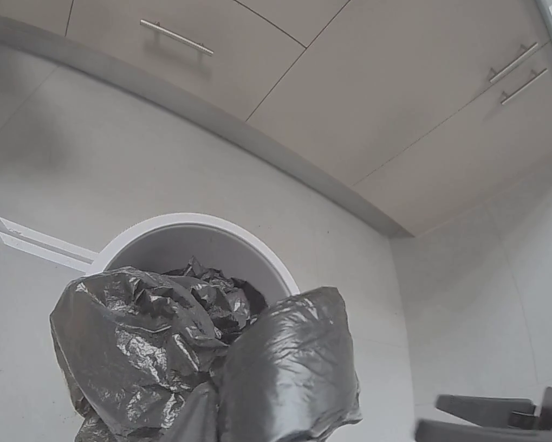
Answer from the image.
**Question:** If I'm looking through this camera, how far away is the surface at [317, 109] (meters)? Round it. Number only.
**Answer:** 0.64

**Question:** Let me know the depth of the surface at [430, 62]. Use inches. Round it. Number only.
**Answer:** 21

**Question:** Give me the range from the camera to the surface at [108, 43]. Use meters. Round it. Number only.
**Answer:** 0.46

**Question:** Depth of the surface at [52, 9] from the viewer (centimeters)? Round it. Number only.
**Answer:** 37

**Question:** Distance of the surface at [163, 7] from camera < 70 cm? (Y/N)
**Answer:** Y

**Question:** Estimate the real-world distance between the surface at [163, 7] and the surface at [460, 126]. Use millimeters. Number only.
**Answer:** 722

